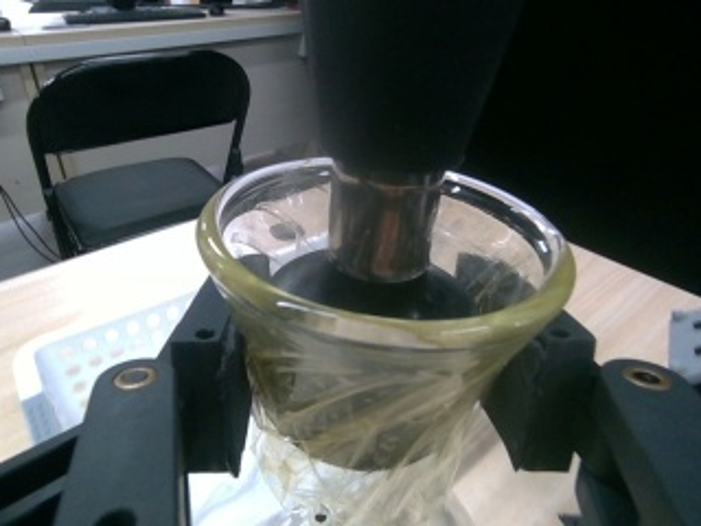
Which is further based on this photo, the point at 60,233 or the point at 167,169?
the point at 167,169

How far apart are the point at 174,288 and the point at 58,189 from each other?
86.3cm

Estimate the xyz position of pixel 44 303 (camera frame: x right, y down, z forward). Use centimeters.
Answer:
(-28.5, 3.8, 41.9)

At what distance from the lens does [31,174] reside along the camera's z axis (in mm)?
1314

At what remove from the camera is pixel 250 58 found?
175.0 centimetres

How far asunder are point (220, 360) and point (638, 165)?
97.8 centimetres

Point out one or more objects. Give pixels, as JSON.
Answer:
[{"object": "glass cup", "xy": [386, 329]}, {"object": "dark stopper", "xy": [401, 99]}]

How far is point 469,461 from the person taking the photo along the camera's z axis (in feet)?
1.022

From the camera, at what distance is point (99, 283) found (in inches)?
17.66

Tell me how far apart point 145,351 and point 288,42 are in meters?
1.763

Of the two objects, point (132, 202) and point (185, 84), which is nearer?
point (185, 84)

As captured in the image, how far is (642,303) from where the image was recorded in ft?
1.509

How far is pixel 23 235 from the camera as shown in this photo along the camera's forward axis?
53.65 inches

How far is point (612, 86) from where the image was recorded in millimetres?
872

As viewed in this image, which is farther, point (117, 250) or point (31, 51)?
point (31, 51)

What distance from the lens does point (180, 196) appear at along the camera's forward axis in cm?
109.7

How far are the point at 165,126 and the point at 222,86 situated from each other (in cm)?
14.2

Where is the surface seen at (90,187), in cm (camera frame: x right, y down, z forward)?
(-63.5, -18.5, 111.3)
